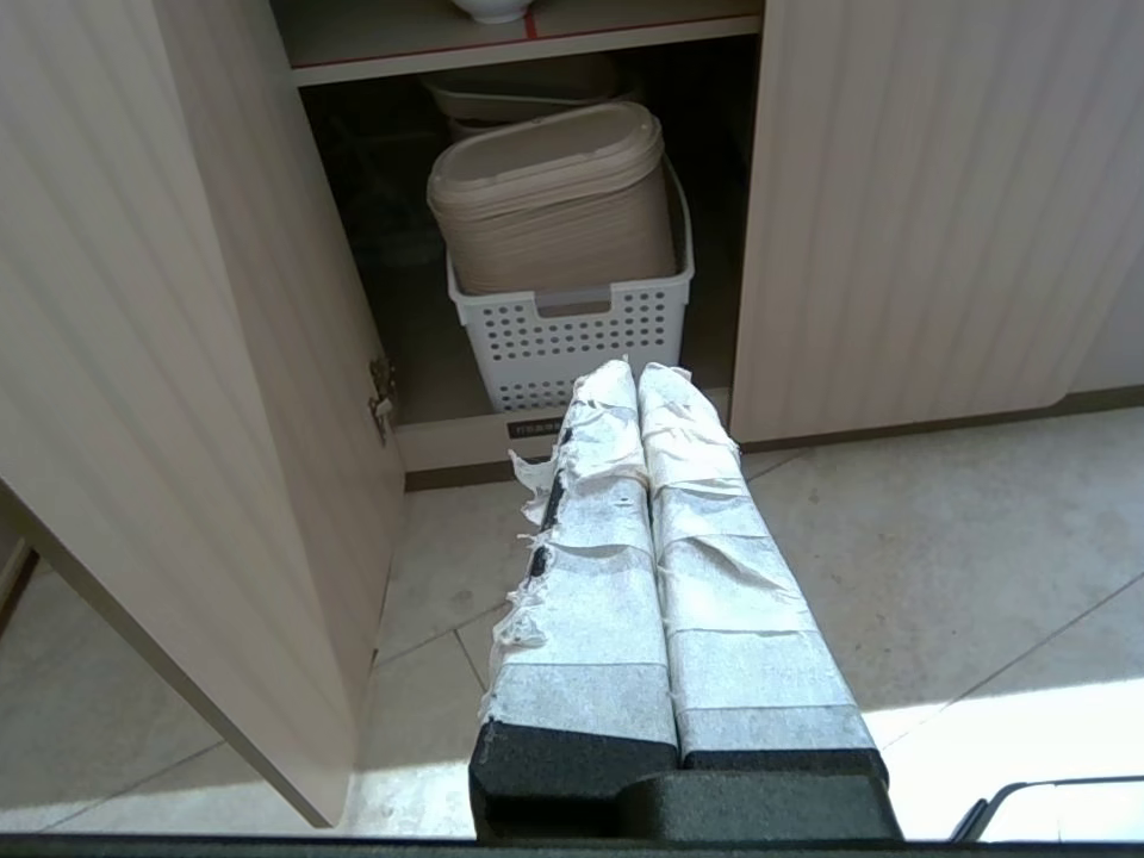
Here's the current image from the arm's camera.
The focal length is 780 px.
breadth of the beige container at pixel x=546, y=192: 23cm.
